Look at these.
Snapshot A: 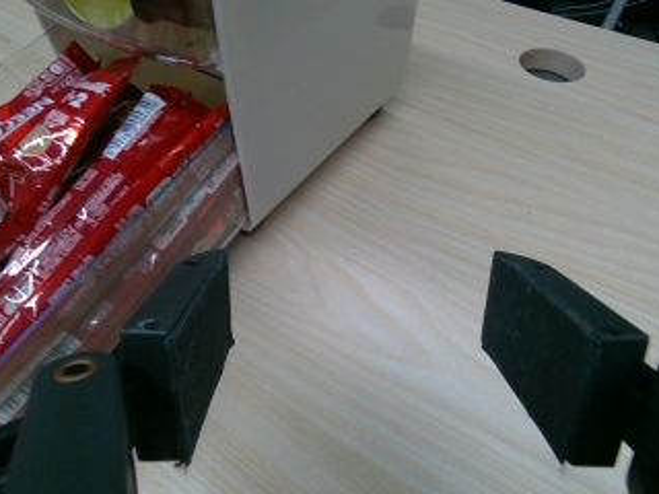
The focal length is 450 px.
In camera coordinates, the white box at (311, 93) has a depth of 21 cm.
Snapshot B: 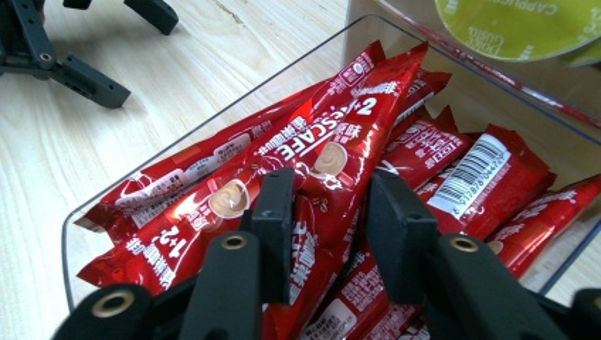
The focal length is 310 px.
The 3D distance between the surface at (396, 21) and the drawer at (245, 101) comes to 13 cm.
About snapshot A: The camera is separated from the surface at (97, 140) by 18 cm.
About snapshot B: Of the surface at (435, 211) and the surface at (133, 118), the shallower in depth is the surface at (435, 211).
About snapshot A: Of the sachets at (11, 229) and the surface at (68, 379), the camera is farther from the sachets at (11, 229).
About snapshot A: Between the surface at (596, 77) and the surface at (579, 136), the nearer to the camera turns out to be the surface at (579, 136).
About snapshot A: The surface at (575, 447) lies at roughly 7 cm from the camera.
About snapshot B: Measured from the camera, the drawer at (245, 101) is 24 cm away.
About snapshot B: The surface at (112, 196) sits 11 cm from the camera.
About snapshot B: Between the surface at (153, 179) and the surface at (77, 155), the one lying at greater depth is the surface at (77, 155).
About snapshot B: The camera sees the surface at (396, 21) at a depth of 13 cm.
